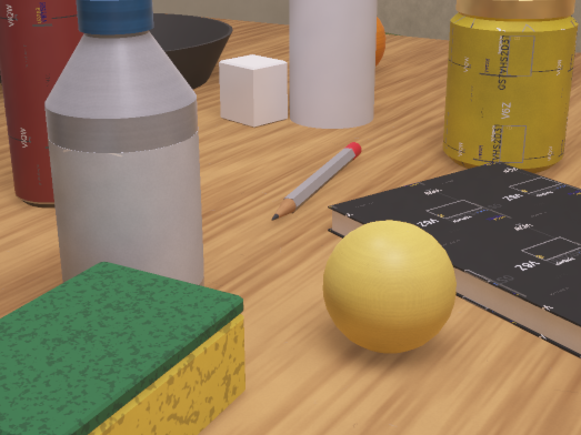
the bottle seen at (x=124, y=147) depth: 0.335 m.
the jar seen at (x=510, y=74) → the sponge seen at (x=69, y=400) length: 0.369 m.
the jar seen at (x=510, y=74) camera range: 0.533 m.
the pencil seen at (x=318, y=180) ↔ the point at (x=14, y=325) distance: 0.265 m.
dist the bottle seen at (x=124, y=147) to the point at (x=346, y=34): 0.338 m.
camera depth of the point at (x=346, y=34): 0.638 m.
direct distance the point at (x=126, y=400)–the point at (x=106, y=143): 0.113 m.
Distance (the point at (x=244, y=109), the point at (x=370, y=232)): 0.343 m.
